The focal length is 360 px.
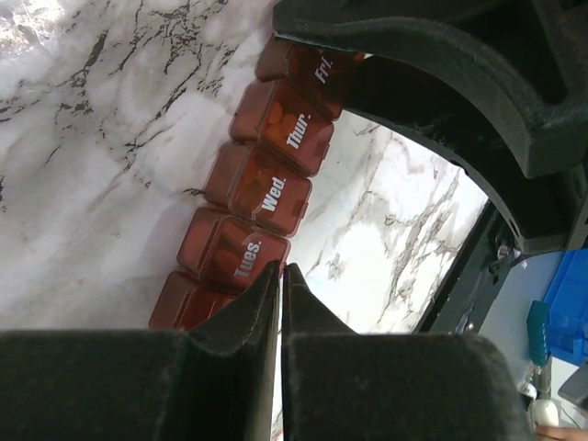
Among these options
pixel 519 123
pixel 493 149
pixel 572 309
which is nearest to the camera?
pixel 519 123

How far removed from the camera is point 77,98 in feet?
0.373

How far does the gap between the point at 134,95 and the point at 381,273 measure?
0.659 feet

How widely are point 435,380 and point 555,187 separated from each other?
0.109 meters

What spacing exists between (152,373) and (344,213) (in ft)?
0.630

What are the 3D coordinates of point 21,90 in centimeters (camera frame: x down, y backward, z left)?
(-3.9, -10.4, 8.0)

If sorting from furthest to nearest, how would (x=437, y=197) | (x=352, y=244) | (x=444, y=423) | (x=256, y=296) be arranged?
(x=437, y=197) > (x=352, y=244) > (x=256, y=296) > (x=444, y=423)

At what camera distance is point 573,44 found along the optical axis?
63mm

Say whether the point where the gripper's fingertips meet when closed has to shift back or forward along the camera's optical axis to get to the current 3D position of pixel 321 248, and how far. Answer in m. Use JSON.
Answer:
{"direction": "forward", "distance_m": 0.062}

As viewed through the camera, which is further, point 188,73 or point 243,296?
point 188,73

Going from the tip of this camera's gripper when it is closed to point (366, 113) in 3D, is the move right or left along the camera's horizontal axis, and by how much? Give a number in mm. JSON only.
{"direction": "right", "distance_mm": 38}

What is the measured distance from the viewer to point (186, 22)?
0.132 m

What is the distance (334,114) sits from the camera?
16.2 cm

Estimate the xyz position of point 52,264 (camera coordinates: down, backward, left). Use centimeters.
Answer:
(1.3, -11.8, 8.1)

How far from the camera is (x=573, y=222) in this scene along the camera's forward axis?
0.332 ft

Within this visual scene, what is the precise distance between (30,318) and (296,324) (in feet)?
0.308

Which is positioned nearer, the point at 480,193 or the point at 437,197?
the point at 437,197

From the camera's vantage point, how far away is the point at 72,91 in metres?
0.112

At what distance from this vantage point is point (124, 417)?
0.031 metres

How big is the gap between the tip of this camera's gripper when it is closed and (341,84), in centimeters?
8.8

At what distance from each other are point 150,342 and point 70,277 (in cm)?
10.8

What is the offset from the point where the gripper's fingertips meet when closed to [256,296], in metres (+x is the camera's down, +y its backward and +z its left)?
(0.002, 0.045, 0.005)

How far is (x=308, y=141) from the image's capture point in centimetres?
15.4

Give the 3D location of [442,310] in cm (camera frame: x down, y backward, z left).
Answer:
(8.6, -36.3, -14.8)

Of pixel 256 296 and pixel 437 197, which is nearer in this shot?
pixel 256 296

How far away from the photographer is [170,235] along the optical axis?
0.476 feet

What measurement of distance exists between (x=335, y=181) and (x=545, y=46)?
0.472ft
